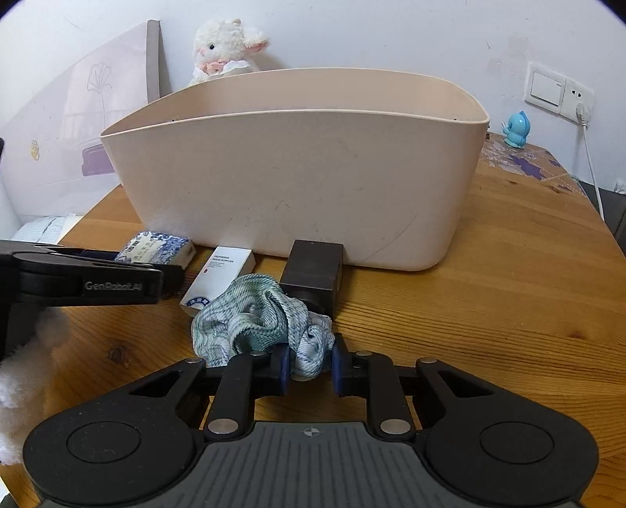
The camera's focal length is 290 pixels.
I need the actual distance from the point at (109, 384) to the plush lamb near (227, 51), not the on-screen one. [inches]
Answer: 20.4
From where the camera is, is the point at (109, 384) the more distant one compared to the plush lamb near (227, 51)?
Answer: No
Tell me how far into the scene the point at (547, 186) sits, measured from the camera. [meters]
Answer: 0.303
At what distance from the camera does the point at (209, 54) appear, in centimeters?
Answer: 38.5
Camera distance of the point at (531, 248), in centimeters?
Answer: 21.9
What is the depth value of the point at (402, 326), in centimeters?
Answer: 17.7
